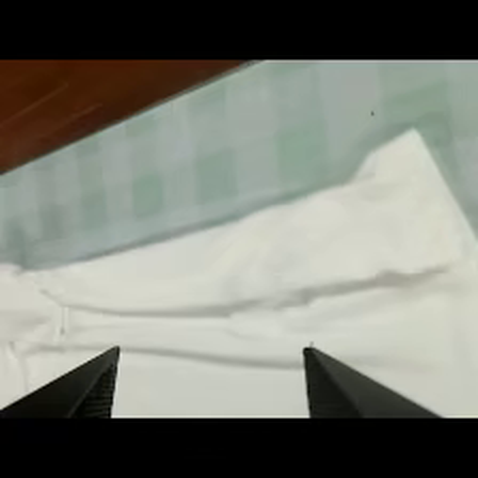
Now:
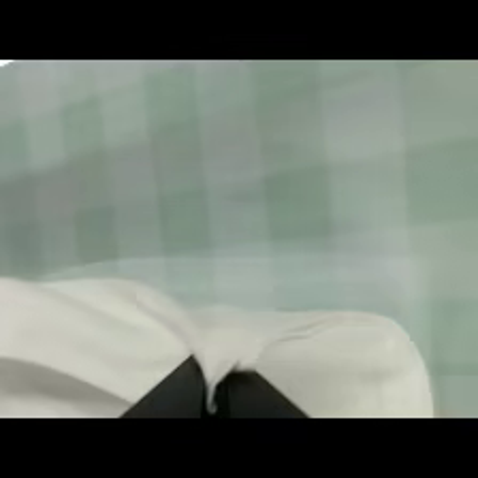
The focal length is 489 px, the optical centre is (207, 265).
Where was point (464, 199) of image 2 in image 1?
out of view
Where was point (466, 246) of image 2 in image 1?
out of view
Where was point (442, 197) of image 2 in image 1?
out of view
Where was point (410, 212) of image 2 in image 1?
out of view
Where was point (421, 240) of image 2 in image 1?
out of view
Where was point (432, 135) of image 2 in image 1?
out of view
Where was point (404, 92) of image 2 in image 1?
out of view
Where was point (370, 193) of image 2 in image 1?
out of view
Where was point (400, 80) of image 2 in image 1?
out of view
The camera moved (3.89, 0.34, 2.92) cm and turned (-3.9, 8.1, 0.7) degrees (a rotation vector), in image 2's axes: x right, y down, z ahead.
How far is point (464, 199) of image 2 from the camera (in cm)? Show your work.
Same point in image 1: out of view, so can't triangulate
Depth ~ 25.0 cm
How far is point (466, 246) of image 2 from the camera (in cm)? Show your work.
Same point in image 1: out of view, so can't triangulate
Depth ~ 25.1 cm
